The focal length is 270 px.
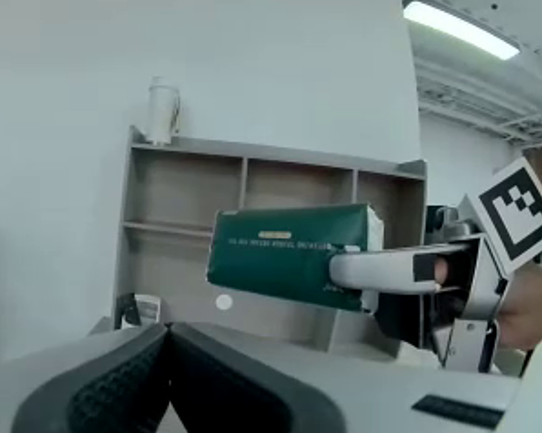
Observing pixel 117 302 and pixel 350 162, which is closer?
pixel 117 302

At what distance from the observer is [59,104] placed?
2.181 feet

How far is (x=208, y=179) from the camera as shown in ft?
2.653

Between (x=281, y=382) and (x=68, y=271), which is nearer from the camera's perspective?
(x=281, y=382)

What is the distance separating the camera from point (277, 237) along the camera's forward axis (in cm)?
24.9

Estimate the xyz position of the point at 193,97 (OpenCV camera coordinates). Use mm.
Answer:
(-220, -372, 784)

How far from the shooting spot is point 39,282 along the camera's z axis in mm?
680

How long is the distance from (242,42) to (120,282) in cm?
84.1

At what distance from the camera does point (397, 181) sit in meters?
0.924

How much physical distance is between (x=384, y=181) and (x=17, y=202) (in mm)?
1222

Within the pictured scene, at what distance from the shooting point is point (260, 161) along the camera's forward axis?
74.0cm

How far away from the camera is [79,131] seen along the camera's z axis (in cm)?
69.2

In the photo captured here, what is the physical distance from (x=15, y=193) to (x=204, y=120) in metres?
0.694

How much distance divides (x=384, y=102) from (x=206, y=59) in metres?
0.630

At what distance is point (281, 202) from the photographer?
0.863m

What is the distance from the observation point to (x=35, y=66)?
626mm

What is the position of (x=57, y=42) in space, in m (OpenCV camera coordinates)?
(-0.692, -0.626, 0.643)

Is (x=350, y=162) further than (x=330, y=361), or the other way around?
(x=350, y=162)

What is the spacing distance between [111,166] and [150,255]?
1.009 feet

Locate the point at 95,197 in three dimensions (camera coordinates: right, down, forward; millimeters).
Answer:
(-530, -55, 722)

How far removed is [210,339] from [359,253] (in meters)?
0.144
